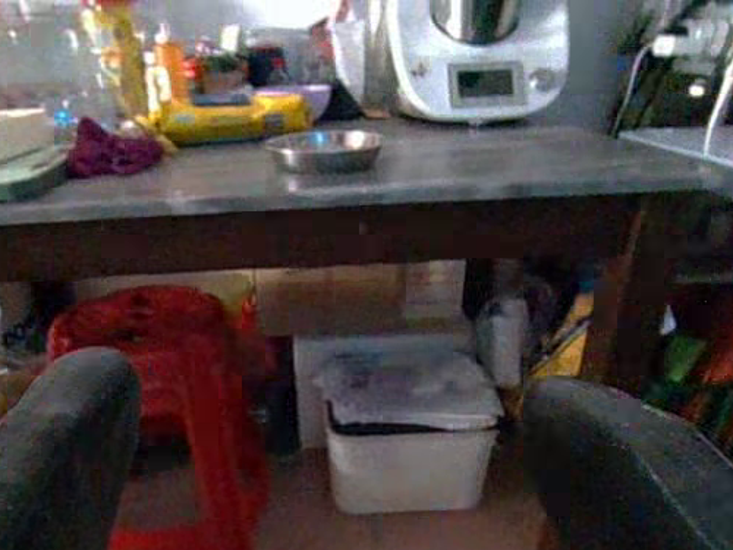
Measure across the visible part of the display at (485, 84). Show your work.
Actual size ≈ 8.6 cm
Opposite edges: (459, 84), (513, 84)
Size in pixels = 513 − 459 = 54 px
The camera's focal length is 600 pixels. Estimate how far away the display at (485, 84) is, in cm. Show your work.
Distance = focal length × actual size / size in pixels = 600 × 8.6 / 54 = 95.6 cm
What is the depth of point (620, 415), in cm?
8.0
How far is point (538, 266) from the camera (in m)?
1.237
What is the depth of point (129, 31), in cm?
110.0
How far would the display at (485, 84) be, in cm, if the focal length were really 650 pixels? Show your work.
Distance = focal length × actual size / size in pixels = 650 × 8.6 / 54 = 103.5 cm
